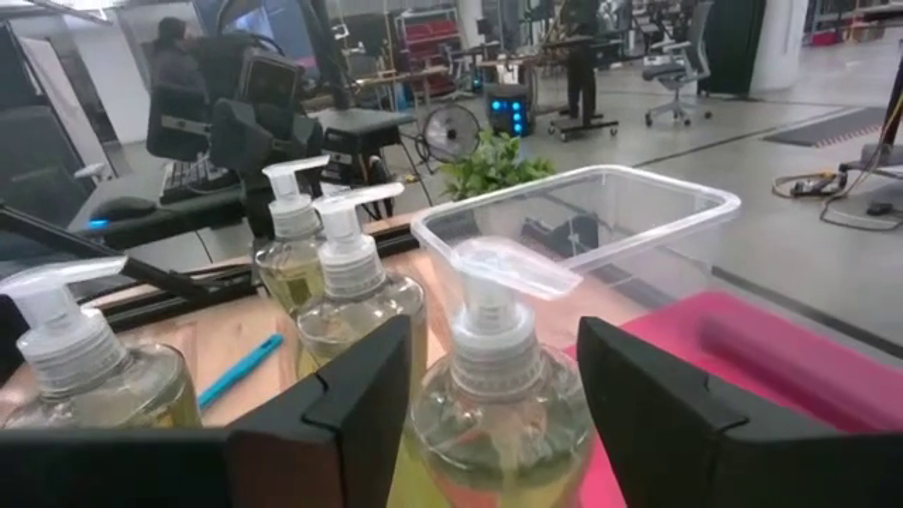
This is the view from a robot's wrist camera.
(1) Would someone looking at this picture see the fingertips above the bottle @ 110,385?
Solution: yes
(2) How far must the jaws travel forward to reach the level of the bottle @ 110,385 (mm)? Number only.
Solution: 49
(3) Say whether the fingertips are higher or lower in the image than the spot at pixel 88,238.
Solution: lower
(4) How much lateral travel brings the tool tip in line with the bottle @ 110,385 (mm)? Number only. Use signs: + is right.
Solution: -141
